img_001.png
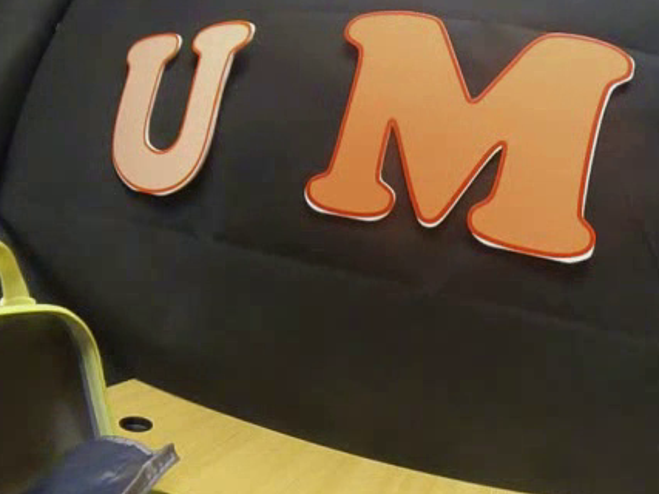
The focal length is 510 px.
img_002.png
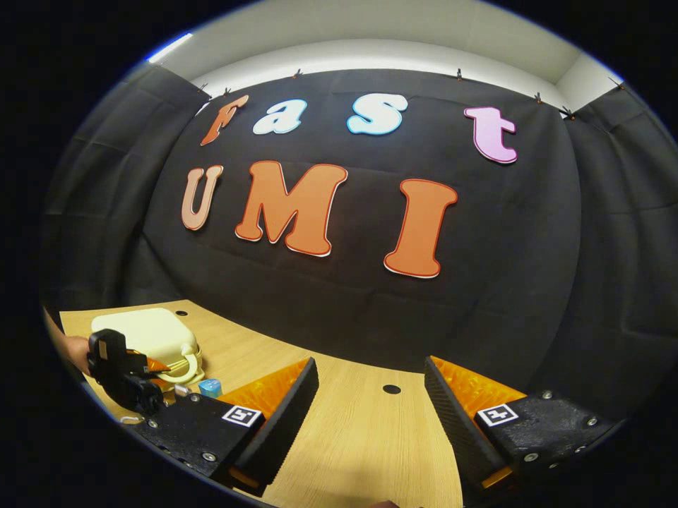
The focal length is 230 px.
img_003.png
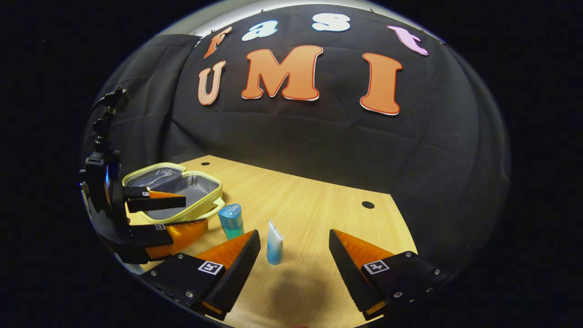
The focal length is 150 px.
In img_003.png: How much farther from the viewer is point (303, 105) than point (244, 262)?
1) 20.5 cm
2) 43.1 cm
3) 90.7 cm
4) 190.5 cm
2
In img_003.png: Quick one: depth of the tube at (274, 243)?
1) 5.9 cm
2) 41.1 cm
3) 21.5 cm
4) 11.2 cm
3
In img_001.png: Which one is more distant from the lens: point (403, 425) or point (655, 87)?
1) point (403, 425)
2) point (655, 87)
1
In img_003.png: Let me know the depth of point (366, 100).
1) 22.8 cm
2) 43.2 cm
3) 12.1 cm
2
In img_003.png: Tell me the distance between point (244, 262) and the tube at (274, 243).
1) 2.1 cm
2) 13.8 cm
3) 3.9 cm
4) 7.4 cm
2
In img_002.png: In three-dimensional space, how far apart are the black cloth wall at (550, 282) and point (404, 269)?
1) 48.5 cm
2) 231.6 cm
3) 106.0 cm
1
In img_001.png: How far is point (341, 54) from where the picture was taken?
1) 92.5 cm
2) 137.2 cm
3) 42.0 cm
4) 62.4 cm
4
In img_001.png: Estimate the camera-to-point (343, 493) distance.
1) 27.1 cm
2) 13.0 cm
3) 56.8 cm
3
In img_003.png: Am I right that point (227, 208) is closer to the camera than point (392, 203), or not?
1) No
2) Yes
2
